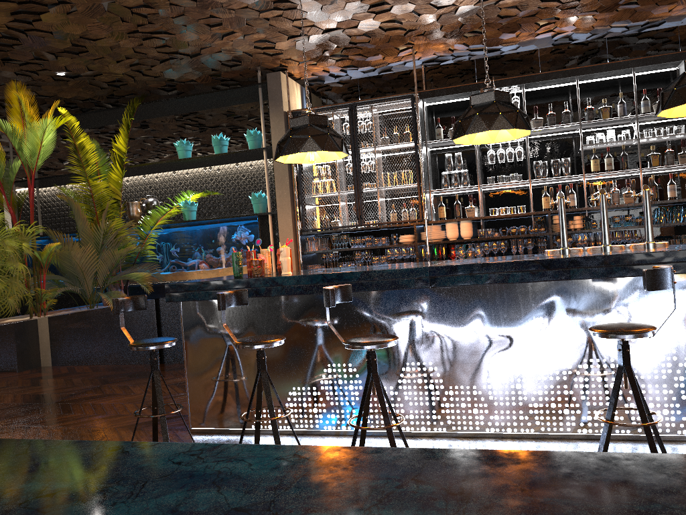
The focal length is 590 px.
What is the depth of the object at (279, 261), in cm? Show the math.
Edge pixels: (278, 249), (280, 275)
Real span ≈ 20.9 cm
Apparent span = √((280 - 278)² + (275 - 249)²) = 26 px
Depth = focal length × real span / apparent span = 590 × 20.9 / 26 = 474.3 cm
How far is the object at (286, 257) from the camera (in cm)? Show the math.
Edge pixels: (287, 237), (287, 274)
Real span ≈ 28.7 cm
Apparent span = 274 - 237 = 37 px
Depth = focal length × real span / apparent span = 590 × 28.7 / 37 = 457.6 cm
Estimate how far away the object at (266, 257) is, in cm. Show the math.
Edge pixels: (260, 238), (267, 276)
Real span ≈ 31.0 cm
Apparent span = √((267 - 260)² + (276 - 238)²) = 39 px
Depth = focal length × real span / apparent span = 590 × 31.0 / 39 = 469.0 cm
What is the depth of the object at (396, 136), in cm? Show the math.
Edge pixels: (395, 125), (395, 144)
Real span ≈ 22.9 cm
Apparent span = 144 - 125 = 19 px
Depth = focal length × real span / apparent span = 590 × 22.9 / 19 = 711.1 cm
